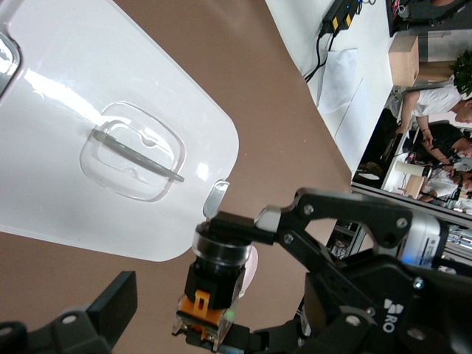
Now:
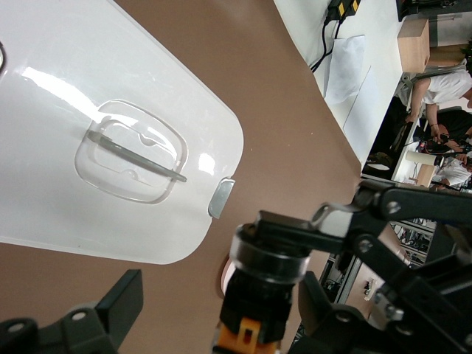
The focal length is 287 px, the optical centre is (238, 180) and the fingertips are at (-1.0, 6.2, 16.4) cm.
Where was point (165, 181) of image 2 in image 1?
[163, 181]
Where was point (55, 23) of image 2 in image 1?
[69, 29]
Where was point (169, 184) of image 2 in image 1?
[167, 183]
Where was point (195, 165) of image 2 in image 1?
[192, 166]
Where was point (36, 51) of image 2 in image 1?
[50, 54]
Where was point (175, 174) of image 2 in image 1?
[173, 174]
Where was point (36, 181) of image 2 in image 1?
[43, 177]
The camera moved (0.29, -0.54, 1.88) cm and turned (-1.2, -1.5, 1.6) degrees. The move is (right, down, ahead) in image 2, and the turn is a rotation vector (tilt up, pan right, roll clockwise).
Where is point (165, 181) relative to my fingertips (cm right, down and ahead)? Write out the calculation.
Same point in image 1: (163, 181)
Lens distortion: small
Corrected for the turn = (163, 181) rotated by (1.2, 1.5, -1.6) degrees = (171, 177)
Disparity in x = 171 − 165 = 6 px, too small to triangulate
Depth by eye ≈ 34.6 cm
Right of the camera = (x − centre x) × depth / focal length = (165 − 238) × 34.6 / 287 = -8.8 cm
Down from the camera = (y − centre y) × depth / focal length = (181 − 180) × 34.6 / 287 = 0.1 cm
From the fingertips = (right, down, depth) − fingertips = (-8.8, 0.1, 34.6) − (-1.0, 6.2, 16.4) = (-7.8, -6.1, 18.2) cm
Between the fingers? no
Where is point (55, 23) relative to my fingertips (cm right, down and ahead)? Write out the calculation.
Same point in image 1: (69, 29)
Lens distortion: small
Corrected for the turn = (69, 29) rotated by (1.2, 1.5, -1.6) degrees = (73, 28)
Disparity in x = 73 − 55 = 18 px
Pixels from centre = 73 − 238 = -165 px
Depth = (focal length × move right − pixels from centre × move ahead) / disparity = (287 × 0.29 − (-165) × 1.88) / 18 = (83.23 − (-310.2)) / 18 = 393.43 / 18 = 21.9 cm
Right of the camera ≈ -14.1 cm
Down from the camera ≈ -12.2 cm
From the fingertips = (right, down, depth) − fingertips = (-14.1, -12.2, 21.9) − (-1.0, 6.2, 16.4) = (-13.1, -18.4, 5.5) cm
Between the fingers? no
